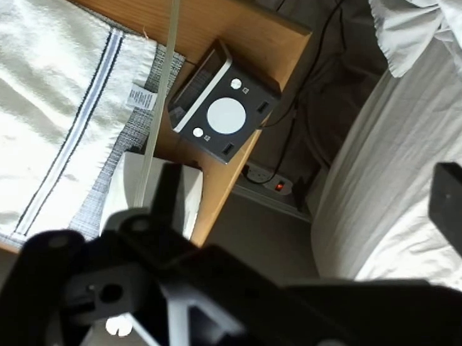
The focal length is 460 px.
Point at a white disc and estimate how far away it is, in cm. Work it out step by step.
Position in the image: (226, 114)
Edge pixels: (207, 115), (246, 115)
Apparent span = 246 - 207 = 39 px
Actual span: about 4.0 cm
Depth = focal length * actual span / apparent span = 460 * 4.0 / 39 = 47.2 cm
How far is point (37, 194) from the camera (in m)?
0.587
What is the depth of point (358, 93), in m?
0.949
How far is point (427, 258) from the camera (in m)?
0.603
